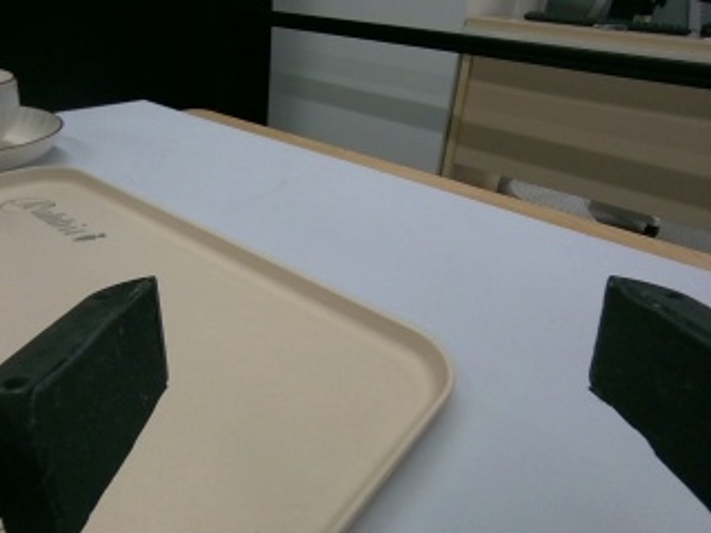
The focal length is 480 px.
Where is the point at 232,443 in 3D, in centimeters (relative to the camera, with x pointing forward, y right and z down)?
(18.5, -4.8, 6.9)

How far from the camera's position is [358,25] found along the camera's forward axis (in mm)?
1167

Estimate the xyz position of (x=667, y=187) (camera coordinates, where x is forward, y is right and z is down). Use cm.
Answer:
(121.1, 76.6, -19.4)

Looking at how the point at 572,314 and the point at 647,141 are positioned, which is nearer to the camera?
the point at 572,314

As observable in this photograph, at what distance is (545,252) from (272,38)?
1.478 metres

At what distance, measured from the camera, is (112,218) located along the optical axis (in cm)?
34.1

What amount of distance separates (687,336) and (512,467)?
140mm

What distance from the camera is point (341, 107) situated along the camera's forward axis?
1.565m

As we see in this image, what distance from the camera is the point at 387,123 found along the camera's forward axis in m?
1.514

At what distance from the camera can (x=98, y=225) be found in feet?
1.084

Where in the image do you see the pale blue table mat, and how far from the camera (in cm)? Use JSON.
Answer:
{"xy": [534, 367], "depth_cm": 24.6}

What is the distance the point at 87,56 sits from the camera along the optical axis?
1004mm

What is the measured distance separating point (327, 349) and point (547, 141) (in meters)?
1.214

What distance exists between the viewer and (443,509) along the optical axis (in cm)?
17.2

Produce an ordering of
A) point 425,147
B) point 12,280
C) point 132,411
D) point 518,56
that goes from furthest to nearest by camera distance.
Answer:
point 425,147, point 518,56, point 12,280, point 132,411

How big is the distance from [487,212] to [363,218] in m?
0.116

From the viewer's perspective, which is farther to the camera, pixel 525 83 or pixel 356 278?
pixel 525 83

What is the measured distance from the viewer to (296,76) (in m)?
1.594
